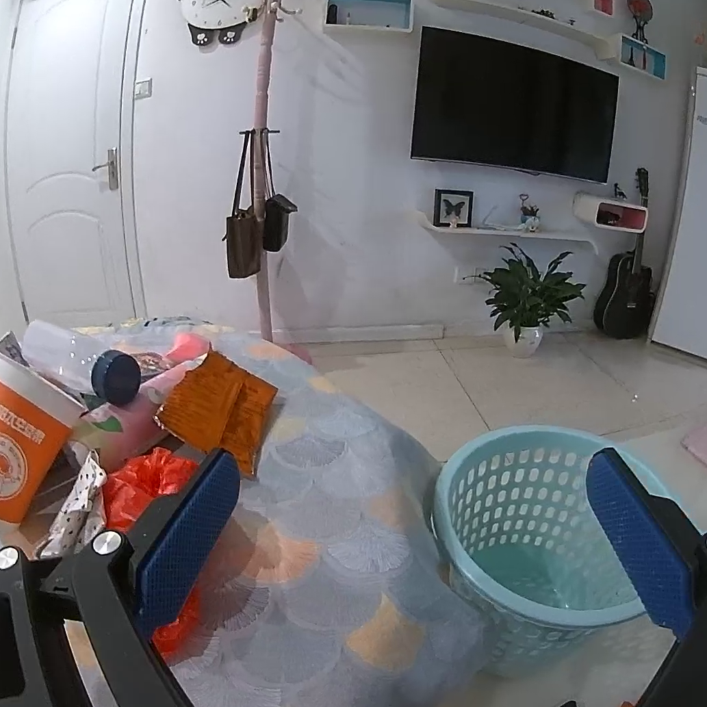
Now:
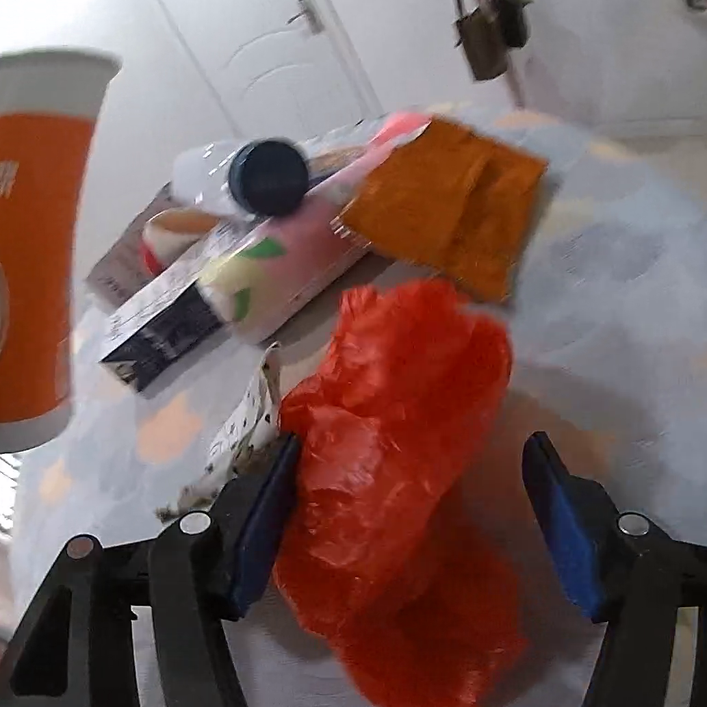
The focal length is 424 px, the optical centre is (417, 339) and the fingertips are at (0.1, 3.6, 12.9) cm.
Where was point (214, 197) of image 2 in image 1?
[72, 375]
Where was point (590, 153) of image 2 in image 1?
[309, 385]
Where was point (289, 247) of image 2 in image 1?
[125, 427]
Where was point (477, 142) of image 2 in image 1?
[235, 371]
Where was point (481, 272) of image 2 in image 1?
[237, 458]
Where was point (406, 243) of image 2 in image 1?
[196, 439]
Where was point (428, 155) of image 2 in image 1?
[207, 379]
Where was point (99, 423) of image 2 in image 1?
out of view
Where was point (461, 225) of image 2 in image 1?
[226, 429]
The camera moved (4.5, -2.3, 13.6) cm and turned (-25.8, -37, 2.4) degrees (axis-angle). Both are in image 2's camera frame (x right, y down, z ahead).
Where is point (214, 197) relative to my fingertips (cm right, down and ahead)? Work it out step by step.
In image 1: (72, 375)
Lens distortion: too large to triangulate
Estimated depth: about 21.0 cm
Right of the camera: about -11.5 cm
Down from the camera: about -8.0 cm
Offset = (right, down, depth) - fingertips = (-11.5, -8.0, 21.0) - (0.1, 3.6, 12.9) = (-11.6, -11.6, 8.1) cm
Between the fingers? no
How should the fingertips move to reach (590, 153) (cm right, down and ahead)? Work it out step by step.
In image 1: (309, 385)
Lens distortion: too large to triangulate
Estimated depth: about 23.4 cm
Right of the camera: about 11.0 cm
Down from the camera: about -11.8 cm
Offset = (right, down, depth) - fingertips = (11.0, -11.8, 23.4) - (0.1, 3.6, 12.9) = (10.9, -15.4, 10.5) cm
Between the fingers? no
